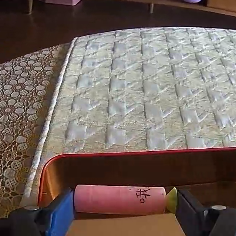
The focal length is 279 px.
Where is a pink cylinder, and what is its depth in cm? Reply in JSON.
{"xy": [119, 199], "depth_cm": 15.0}
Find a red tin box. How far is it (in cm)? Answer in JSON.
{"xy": [154, 154], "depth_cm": 20.5}
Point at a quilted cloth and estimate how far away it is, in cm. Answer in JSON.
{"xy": [202, 89], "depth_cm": 36.5}
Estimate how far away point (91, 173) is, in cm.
21.7
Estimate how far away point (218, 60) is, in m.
0.42
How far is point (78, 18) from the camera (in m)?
1.58
